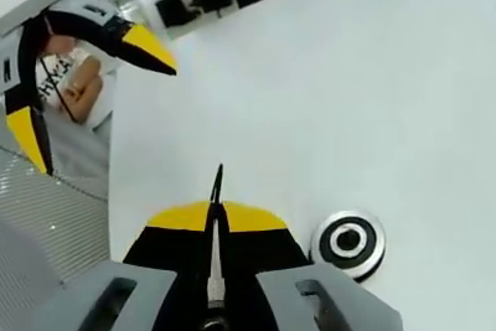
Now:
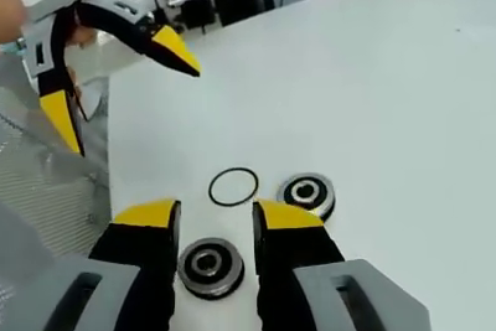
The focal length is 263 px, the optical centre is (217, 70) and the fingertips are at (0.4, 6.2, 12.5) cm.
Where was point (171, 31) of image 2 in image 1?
[146, 28]
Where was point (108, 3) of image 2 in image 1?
[77, 7]
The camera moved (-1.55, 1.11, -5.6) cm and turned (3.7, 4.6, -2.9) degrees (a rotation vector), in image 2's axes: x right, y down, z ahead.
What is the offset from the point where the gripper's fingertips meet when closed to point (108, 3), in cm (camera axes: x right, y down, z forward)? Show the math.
Same point in image 1: (77, 7)
Lens distortion: too large to triangulate
Estimated depth ≈ 21.7 cm
Right of the camera ≈ -9.8 cm
Down from the camera ≈ -6.1 cm
From the fingertips = (right, down, depth) − fingertips = (-9.8, -6.1, 21.7) − (0.4, 6.2, 12.5) = (-10.2, -12.3, 9.2) cm
Between the fingers? no
